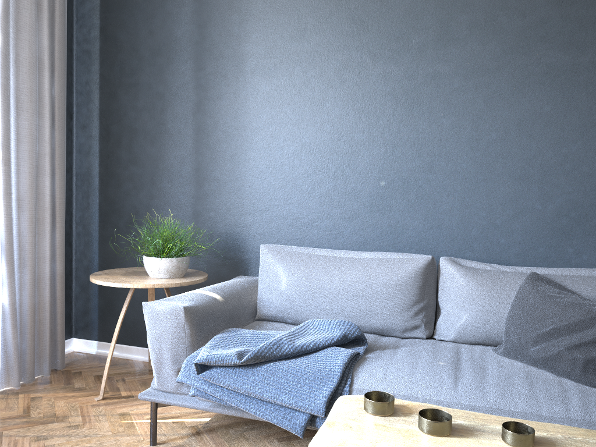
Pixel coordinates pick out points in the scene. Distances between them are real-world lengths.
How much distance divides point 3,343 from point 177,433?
1110mm

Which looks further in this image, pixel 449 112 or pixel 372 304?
pixel 449 112

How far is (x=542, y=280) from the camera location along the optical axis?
2.14 meters

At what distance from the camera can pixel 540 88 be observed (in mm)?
2442

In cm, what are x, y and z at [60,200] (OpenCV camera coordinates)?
(-134, -18, 290)

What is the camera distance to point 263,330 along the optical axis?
2384 millimetres

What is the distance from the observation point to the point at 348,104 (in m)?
2.73

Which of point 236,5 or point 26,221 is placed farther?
point 236,5

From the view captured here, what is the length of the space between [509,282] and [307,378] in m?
0.97

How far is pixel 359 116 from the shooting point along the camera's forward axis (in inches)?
107

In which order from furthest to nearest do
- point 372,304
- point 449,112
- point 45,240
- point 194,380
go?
point 45,240, point 449,112, point 372,304, point 194,380

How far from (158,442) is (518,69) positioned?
2.35 metres

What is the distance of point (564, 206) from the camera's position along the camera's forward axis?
2.44m

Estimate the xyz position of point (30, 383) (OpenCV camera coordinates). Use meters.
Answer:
(-1.43, 0.81, 2.75)

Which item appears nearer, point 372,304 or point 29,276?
point 372,304

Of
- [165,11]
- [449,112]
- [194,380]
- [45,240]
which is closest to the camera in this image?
[194,380]

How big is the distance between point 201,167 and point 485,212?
1.58m

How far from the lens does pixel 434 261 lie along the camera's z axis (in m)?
2.38

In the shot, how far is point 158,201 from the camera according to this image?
10.2ft

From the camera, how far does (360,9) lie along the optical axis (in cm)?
268

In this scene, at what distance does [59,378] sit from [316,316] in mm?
1523

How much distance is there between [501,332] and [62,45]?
269 cm

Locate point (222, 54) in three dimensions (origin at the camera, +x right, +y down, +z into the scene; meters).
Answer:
(-0.43, -1.01, 2.93)
